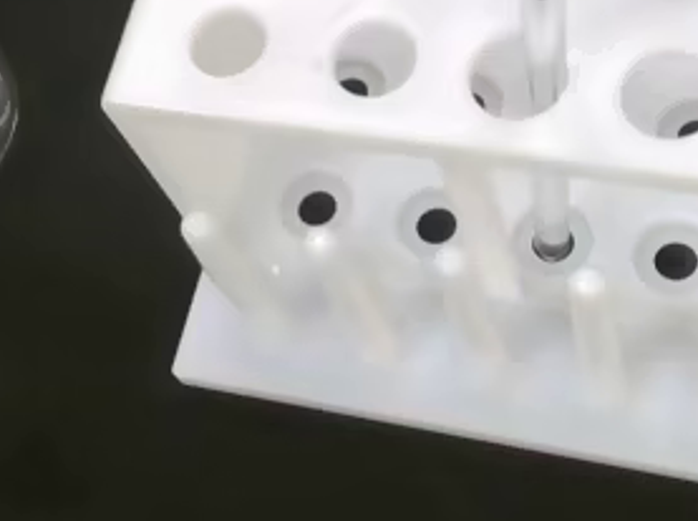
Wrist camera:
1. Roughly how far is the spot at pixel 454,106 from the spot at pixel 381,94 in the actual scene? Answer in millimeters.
24
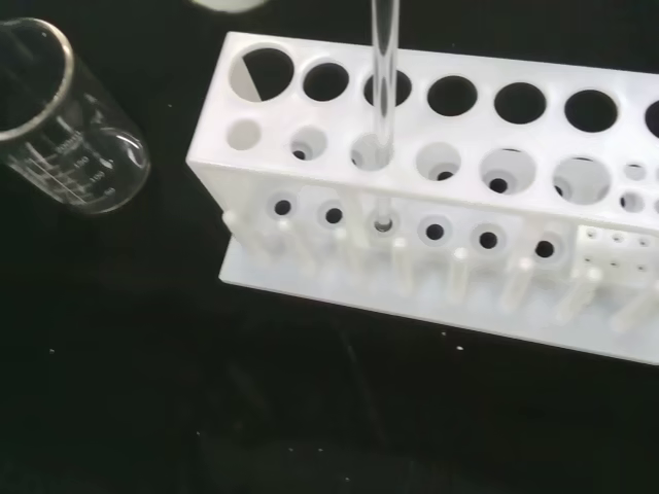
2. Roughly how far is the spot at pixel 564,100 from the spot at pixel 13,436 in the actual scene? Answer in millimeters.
320
